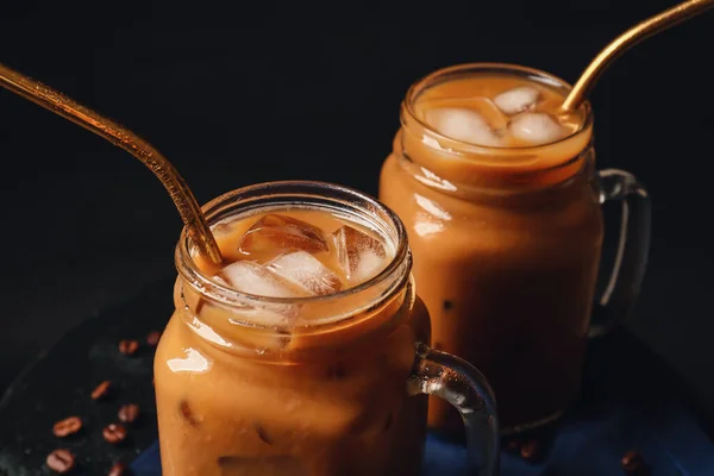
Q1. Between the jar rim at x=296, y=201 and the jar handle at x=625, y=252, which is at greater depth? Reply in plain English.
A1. The jar handle sits farther back.

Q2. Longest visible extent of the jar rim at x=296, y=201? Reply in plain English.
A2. Estimated 71 millimetres.

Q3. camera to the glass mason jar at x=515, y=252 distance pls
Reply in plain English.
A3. Roughly 553 millimetres.

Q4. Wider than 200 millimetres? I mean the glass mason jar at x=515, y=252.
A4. No.

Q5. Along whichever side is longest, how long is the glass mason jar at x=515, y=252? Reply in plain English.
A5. 121 millimetres or so.

